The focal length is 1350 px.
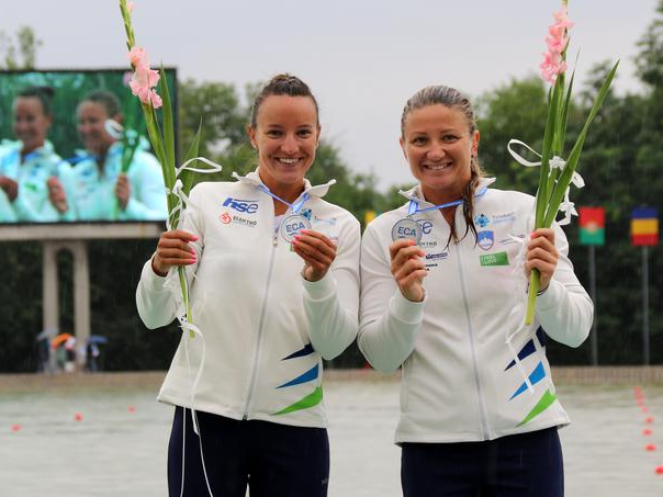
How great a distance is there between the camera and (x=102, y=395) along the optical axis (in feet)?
79.0

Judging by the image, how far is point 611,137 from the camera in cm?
4327

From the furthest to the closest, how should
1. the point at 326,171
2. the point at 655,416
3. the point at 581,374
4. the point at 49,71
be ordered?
1. the point at 326,171
2. the point at 49,71
3. the point at 581,374
4. the point at 655,416

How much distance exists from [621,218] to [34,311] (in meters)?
20.2

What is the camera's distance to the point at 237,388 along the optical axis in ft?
12.5

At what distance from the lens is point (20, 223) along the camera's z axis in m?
33.7

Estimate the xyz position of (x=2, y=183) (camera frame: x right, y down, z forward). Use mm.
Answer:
(-8046, -1585, 33129)

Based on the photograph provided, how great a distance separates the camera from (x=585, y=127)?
365cm

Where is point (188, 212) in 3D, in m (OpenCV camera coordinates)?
(-0.42, -0.11, 3.93)

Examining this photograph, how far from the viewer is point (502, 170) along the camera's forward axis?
48.8m

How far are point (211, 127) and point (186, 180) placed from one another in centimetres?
5713

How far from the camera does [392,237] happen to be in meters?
3.79

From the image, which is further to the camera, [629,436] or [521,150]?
[521,150]

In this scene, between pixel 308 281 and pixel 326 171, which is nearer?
pixel 308 281

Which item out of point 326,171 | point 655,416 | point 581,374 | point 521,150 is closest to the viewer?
point 655,416

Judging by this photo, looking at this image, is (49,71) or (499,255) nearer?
(499,255)

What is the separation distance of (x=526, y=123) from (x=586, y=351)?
42.5ft

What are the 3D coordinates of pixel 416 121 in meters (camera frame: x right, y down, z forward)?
(0.24, -0.35, 3.73)

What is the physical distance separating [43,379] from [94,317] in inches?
626

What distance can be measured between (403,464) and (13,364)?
43.7 m

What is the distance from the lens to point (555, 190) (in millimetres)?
3712

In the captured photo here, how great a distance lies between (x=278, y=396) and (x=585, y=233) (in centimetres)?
3041

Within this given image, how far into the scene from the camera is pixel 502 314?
3707mm
